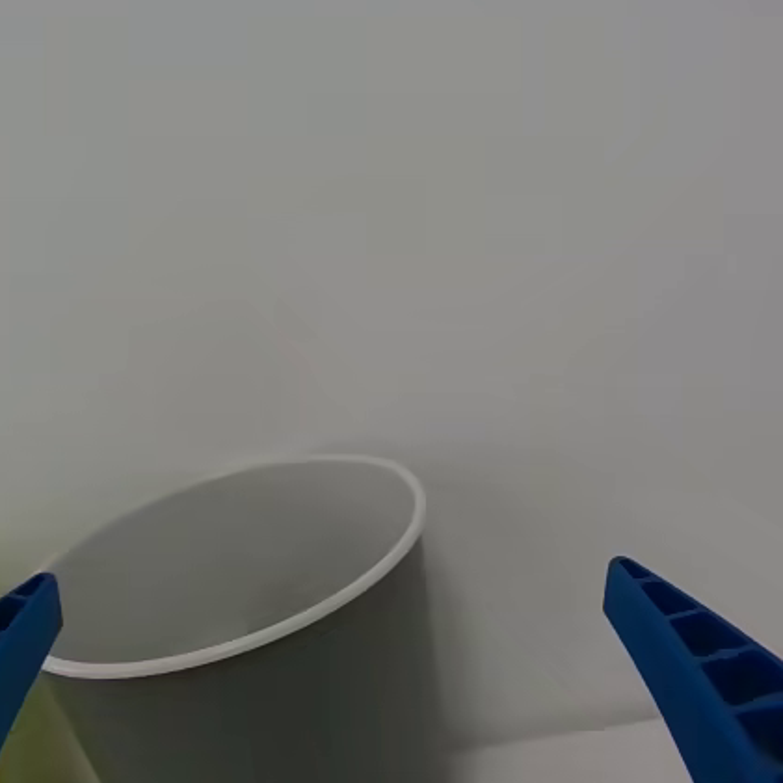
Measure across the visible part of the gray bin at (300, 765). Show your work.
Real size ~ 16.4 cm
Edges: (82, 746), (440, 704)
Size in the image = sqrt((440 - 82)**2 + (746 - 704)**2) = 360 px
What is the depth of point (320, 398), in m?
0.445
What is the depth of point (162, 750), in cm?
28.5
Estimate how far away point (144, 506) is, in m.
0.441
